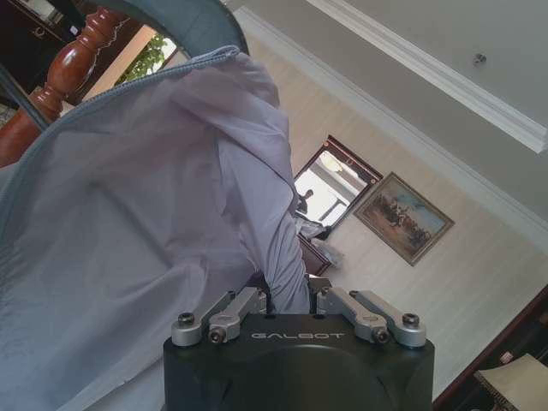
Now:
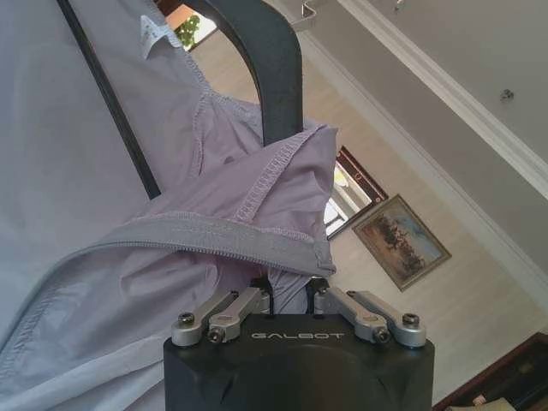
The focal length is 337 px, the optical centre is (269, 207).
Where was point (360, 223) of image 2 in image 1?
[361, 206]
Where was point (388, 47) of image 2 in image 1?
[355, 31]
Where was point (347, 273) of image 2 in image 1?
[356, 258]
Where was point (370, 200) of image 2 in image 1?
[366, 183]
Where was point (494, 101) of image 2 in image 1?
[468, 67]
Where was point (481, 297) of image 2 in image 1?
[491, 257]
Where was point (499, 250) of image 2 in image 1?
[500, 208]
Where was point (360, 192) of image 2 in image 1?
[356, 175]
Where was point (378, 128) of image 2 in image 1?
[360, 110]
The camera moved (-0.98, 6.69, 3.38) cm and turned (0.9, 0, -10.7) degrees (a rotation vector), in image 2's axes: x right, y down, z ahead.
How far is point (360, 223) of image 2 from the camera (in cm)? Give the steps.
In image 1: (361, 206)
Lens distortion: small
Corrected for the turn = (361, 206) rotated by (-0.9, 0, 10.7) degrees = (359, 228)
Parallax in y = 228 - 223 = 5 px, too small to triangulate
Estimated depth ≈ 359.5 cm
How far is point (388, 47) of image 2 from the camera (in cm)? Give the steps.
In image 1: (355, 31)
Lens distortion: small
Corrected for the turn = (355, 31) rotated by (-0.9, 0, 10.7) degrees = (385, 56)
Parallax in y = 56 - 47 = 9 px, too small to triangulate
Estimated depth ≈ 283.9 cm
